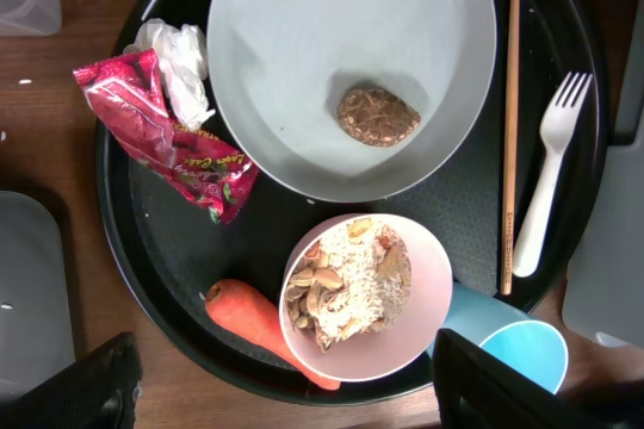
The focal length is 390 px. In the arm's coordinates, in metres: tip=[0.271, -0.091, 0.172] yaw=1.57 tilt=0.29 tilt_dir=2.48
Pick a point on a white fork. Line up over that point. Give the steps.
White fork: at (563, 112)
Spot straight below the gripper: (243, 209)
Gap right in the image ≈ 0.241 m
Gap up in the image ≈ 0.065 m
Image right, in the arm's axes = (cos(yaw), sin(yaw)) = (cos(1.57), sin(1.57)) = (0.001, 1.000)
Image up, in the arm's axes = (-sin(yaw), cos(yaw)) = (-1.000, 0.001)
Move = gap right * image right + gap up * image up = 0.241 * (0.001, 1.000) + 0.065 * (-1.000, 0.001) = (-0.065, 0.241) m
New position = tip + move = (0.271, -0.091) + (-0.065, 0.241) = (0.206, 0.150) m
Distance to move = sqrt((-0.065)^2 + 0.241^2) = 0.250 m
Lined up before moving (within 0.02 m)? 0.250 >= 0.02, so no
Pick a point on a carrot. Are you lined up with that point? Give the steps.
Carrot: at (239, 309)
Spot straight below the gripper: (243, 209)
Gap right in the image ≈ -0.005 m
Gap up in the image ≈ -0.062 m
Image right, in the arm's axes = (cos(yaw), sin(yaw)) = (cos(1.57), sin(1.57)) = (0.001, 1.000)
Image up, in the arm's axes = (-sin(yaw), cos(yaw)) = (-1.000, 0.001)
Move = gap right * image right + gap up * image up = -0.005 * (0.001, 1.000) + (-0.062) * (-1.000, 0.001) = (0.062, -0.005) m
New position = tip + move = (0.271, -0.091) + (0.062, -0.005) = (0.333, -0.096) m
Distance to move = sqrt(0.062^2 + (-0.005)^2) = 0.062 m
Lined up (within 0.02 m)? 0.062 >= 0.02, so no
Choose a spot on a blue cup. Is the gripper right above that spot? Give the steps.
Blue cup: at (525, 343)
Spot straight below the gripper: (243, 209)
Gap right in the image ≈ 0.195 m
Gap up in the image ≈ -0.096 m
Image right, in the arm's axes = (cos(yaw), sin(yaw)) = (cos(1.57), sin(1.57)) = (0.001, 1.000)
Image up, in the arm's axes = (-sin(yaw), cos(yaw)) = (-1.000, 0.001)
Move = gap right * image right + gap up * image up = 0.195 * (0.001, 1.000) + (-0.096) * (-1.000, 0.001) = (0.096, 0.195) m
New position = tip + move = (0.271, -0.091) + (0.096, 0.195) = (0.367, 0.104) m
Distance to move = sqrt(0.096^2 + 0.195^2) = 0.217 m
Lined up (within 0.02 m)? 0.217 >= 0.02, so no
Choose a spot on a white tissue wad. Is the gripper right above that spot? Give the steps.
White tissue wad: at (178, 45)
Spot straight below the gripper: (243, 209)
Gap right in the image ≈ -0.034 m
Gap up in the image ≈ 0.096 m
Image right, in the arm's axes = (cos(yaw), sin(yaw)) = (cos(1.57), sin(1.57)) = (0.001, 1.000)
Image up, in the arm's axes = (-sin(yaw), cos(yaw)) = (-1.000, 0.001)
Move = gap right * image right + gap up * image up = -0.034 * (0.001, 1.000) + 0.096 * (-1.000, 0.001) = (-0.096, -0.034) m
New position = tip + move = (0.271, -0.091) + (-0.096, -0.034) = (0.175, -0.125) m
Distance to move = sqrt((-0.096)^2 + (-0.034)^2) = 0.102 m
Lined up (within 0.02 m)? 0.102 >= 0.02, so no
